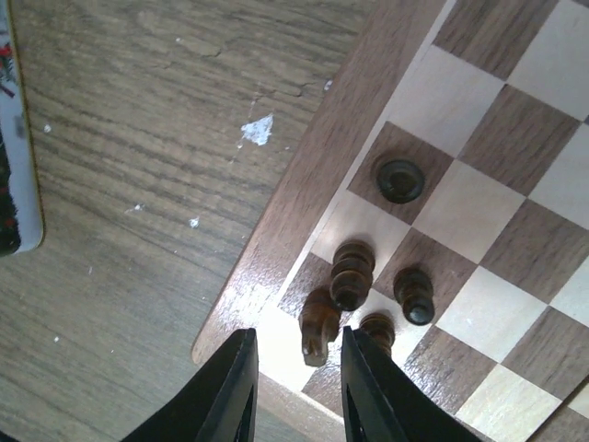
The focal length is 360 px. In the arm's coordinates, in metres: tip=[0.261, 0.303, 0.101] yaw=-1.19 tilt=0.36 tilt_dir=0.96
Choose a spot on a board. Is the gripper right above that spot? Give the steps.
Board: pixel (465, 89)
Going straight down, the gripper lands at: (327, 281)
Error right in the image ≈ 0.050 m
Error up in the image ≈ 0.077 m
Image right, in the arm's axes = (cos(yaw), sin(yaw)) = (cos(-1.19), sin(-1.19)) = (0.372, -0.928)
Image up, in the arm's axes = (-sin(yaw), cos(yaw)) = (0.928, 0.372)
Move = error right × image right + error up × image up = 0.050 × (0.372, -0.928) + 0.077 × (0.928, 0.372) = (0.090, -0.018) m
Target = tip + move = (0.261, 0.303) + (0.090, -0.018) = (0.351, 0.285) m
Length of the move = √(0.090² + (-0.018)²) = 0.092 m
Lined up (within 0.02 m)? 0.092 ≥ 0.02, so no
